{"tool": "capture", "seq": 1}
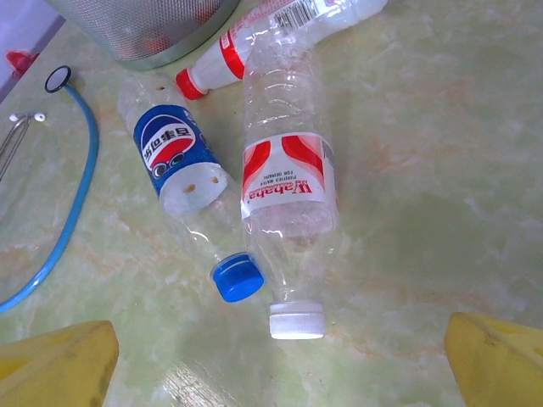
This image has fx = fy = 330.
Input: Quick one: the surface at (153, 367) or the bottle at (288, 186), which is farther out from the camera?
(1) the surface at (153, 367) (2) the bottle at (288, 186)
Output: 1
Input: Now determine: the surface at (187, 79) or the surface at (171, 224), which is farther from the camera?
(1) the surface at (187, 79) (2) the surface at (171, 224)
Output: 1
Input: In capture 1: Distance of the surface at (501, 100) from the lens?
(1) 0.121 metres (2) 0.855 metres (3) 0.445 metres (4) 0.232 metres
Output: 4
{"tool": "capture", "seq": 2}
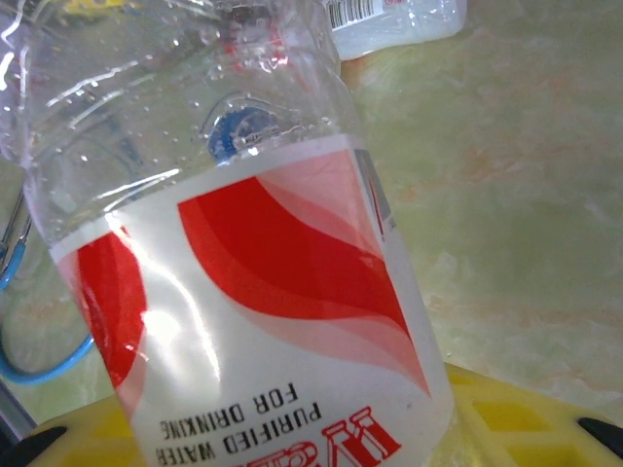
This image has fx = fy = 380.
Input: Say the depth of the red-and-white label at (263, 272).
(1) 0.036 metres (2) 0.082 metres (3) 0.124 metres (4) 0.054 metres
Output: 4
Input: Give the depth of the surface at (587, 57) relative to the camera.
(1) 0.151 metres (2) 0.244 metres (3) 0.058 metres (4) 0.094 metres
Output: 2
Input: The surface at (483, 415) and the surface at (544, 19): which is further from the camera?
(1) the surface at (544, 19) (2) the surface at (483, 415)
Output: 1
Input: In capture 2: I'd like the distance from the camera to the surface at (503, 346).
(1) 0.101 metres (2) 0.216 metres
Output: 2
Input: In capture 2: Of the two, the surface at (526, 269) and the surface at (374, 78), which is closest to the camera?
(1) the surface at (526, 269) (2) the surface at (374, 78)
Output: 1
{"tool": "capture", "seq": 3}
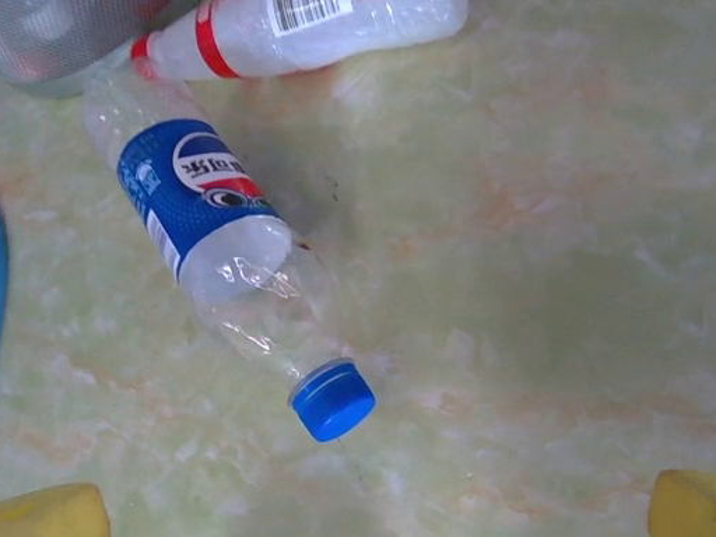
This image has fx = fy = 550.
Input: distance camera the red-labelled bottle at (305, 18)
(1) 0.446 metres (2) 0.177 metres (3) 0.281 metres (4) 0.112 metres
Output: 3
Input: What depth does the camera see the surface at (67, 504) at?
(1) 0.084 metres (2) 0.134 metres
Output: 1
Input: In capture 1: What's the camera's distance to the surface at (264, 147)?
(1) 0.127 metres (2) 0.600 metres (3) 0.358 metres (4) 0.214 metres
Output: 4
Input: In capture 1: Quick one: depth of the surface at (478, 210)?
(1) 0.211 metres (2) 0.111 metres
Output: 1
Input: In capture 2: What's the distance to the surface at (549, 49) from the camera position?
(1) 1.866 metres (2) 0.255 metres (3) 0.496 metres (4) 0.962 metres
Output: 2
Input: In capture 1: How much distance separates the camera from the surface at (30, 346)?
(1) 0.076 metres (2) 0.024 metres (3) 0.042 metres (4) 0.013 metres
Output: 1
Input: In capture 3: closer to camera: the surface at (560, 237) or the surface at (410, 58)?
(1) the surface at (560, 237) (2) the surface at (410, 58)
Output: 1
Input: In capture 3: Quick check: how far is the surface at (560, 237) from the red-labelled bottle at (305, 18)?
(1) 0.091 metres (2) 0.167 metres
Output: 2
